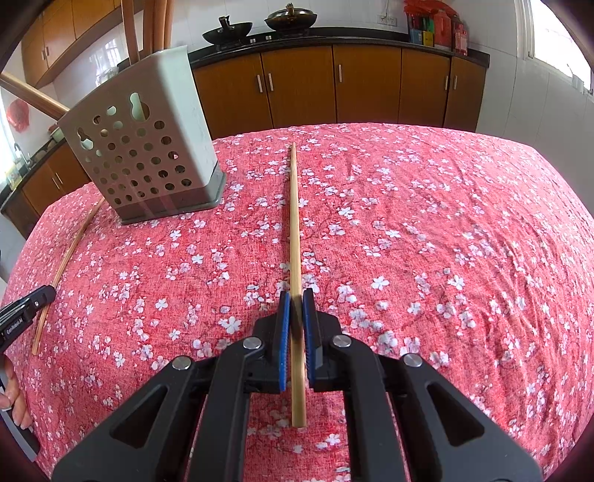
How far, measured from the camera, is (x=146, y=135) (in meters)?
0.13

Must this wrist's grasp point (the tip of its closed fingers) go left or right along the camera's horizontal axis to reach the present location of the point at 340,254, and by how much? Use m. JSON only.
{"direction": "right", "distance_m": 0.028}

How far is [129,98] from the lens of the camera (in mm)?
105

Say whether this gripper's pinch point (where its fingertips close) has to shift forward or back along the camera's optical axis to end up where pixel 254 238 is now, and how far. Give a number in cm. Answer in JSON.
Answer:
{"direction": "forward", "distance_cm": 3.7}

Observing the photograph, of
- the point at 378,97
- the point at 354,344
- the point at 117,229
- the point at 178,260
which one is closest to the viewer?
the point at 354,344

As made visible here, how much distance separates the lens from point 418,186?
0.19 metres

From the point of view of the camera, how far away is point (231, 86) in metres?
1.00

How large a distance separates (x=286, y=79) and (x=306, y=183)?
114.6 cm

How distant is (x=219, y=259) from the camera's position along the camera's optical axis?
0.16 m

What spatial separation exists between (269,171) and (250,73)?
3.669ft

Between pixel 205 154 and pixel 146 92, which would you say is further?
pixel 205 154

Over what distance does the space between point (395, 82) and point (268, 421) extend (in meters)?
1.51

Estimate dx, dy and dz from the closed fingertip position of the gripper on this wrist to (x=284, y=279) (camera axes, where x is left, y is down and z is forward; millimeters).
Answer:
(9, -12, 12)

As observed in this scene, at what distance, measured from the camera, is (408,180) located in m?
0.20

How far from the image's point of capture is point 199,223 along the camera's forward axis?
186mm

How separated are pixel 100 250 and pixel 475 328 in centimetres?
33.5

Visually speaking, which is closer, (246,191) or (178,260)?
(178,260)

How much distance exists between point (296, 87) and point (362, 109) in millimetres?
419

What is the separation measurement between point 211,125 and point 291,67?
57.2cm

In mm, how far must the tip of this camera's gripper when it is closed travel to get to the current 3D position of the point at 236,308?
38

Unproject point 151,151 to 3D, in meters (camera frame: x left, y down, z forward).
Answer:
(0.116, -0.072, 0.146)

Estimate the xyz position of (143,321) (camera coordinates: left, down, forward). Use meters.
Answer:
(0.107, 0.056, 0.128)

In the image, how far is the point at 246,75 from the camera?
0.96m

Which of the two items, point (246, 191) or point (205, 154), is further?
point (246, 191)

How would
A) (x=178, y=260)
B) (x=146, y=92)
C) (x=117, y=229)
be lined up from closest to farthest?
(x=146, y=92), (x=178, y=260), (x=117, y=229)

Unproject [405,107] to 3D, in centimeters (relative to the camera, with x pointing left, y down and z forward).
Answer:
(-68.9, -84.4, 114.6)

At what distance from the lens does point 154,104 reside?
115mm
